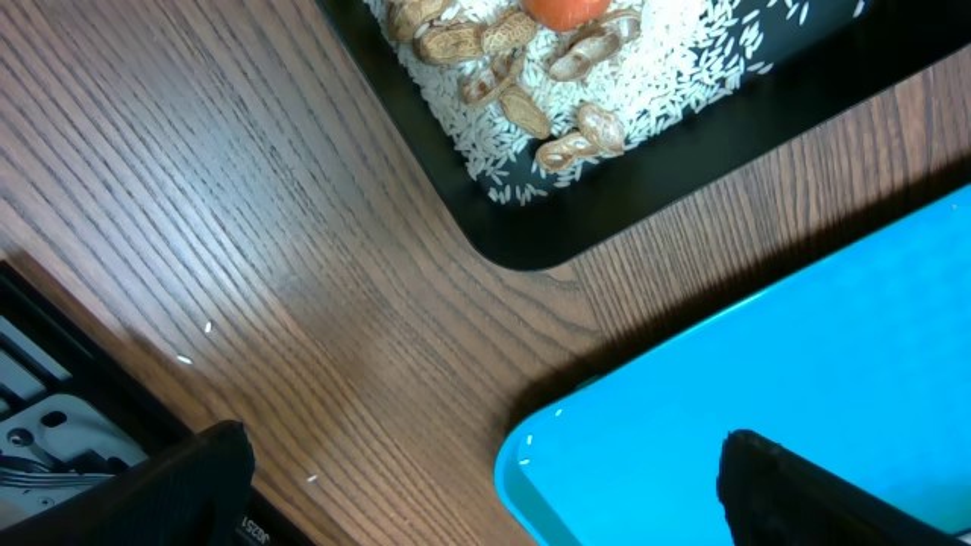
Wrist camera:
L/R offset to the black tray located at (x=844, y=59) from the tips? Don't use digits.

Right thirteen centimetres

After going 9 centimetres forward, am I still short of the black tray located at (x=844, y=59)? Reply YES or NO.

YES

